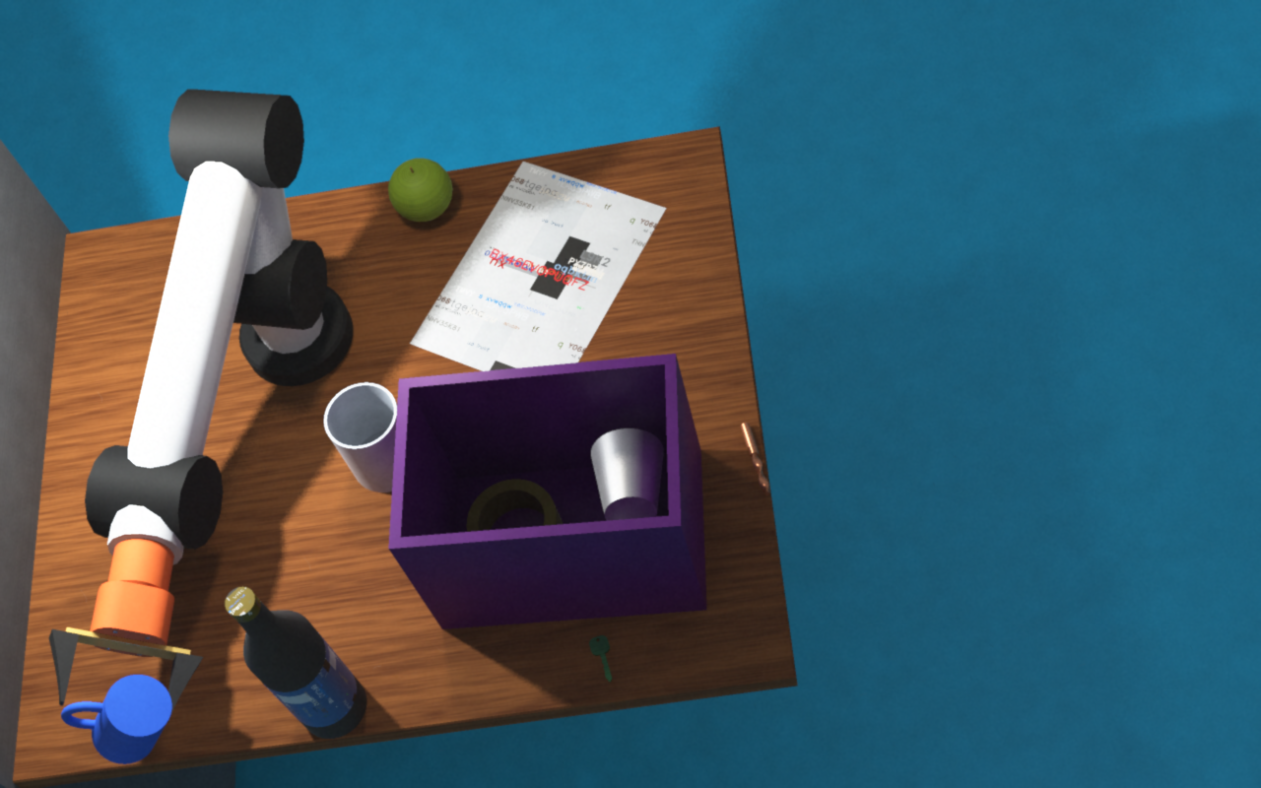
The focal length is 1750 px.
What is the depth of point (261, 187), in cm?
197.6
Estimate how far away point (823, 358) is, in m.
2.872
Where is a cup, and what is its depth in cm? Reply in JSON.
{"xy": [628, 473], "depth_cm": 187.6}
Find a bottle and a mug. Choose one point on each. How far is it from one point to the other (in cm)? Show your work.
Bottle: at (298, 666), depth ≈ 176.8 cm
Mug: at (125, 718), depth ≈ 179.8 cm
Gap in the image plane ≈ 19.1 cm
Depth gap = 179.8 − 176.8 = 3.0 cm
Straight-line distance = √(gap in the image plane² + depth gap²) = √(19.1² + 3.0²) = 19.3 cm
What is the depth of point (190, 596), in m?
2.044
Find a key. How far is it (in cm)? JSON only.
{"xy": [601, 650], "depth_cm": 192.8}
